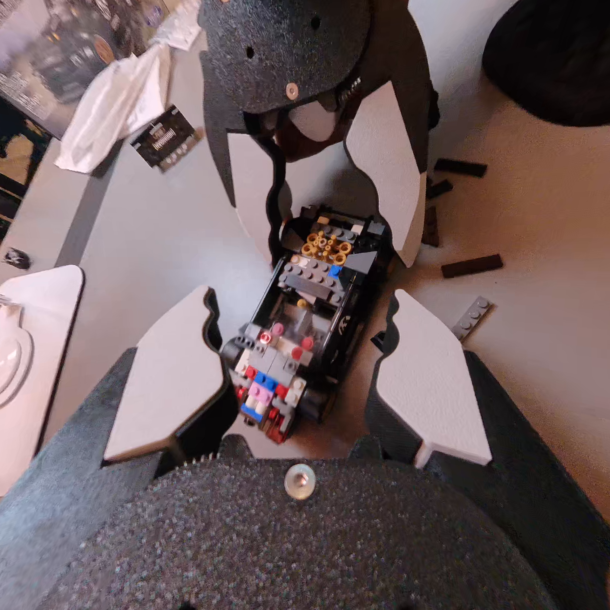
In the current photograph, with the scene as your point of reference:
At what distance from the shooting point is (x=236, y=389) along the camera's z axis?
0.16m

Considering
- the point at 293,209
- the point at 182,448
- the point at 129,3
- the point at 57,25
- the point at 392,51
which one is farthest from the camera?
the point at 129,3

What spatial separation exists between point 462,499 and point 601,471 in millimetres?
135

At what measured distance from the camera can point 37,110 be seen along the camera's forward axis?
361mm

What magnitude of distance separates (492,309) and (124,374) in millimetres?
182

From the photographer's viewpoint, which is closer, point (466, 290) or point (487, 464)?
point (487, 464)

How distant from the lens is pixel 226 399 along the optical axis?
71 mm

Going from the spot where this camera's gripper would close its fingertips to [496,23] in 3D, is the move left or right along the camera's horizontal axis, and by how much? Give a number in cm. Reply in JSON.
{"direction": "right", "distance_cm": 15.6}

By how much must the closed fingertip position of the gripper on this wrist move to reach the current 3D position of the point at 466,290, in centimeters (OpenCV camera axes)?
(10.1, 0.1, 1.5)

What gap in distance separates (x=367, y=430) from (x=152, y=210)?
0.30m

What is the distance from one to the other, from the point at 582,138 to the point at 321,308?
196 millimetres

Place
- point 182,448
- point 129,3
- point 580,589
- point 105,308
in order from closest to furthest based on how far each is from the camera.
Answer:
point 580,589
point 182,448
point 105,308
point 129,3

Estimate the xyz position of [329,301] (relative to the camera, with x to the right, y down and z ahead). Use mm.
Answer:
(15, -2, 157)

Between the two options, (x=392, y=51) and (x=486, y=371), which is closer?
(x=486, y=371)

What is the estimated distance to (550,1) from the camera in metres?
0.17

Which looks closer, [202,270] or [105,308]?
[202,270]

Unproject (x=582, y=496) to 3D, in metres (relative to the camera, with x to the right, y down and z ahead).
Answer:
(0.113, 0.078, 0.104)

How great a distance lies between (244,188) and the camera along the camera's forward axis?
0.498ft

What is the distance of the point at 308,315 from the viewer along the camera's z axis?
0.17 meters

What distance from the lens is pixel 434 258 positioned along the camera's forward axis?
17.0 cm

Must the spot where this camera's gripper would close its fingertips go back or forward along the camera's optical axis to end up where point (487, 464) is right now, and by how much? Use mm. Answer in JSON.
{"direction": "back", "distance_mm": 87}

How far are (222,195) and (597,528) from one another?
1.060 ft

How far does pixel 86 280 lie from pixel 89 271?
0.038 feet

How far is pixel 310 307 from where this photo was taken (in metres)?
0.17

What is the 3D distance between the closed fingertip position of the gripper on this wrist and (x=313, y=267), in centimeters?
2.8

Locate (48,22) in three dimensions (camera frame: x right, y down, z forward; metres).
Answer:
(-0.324, -0.357, 0.324)

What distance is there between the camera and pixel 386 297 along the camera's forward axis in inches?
6.83
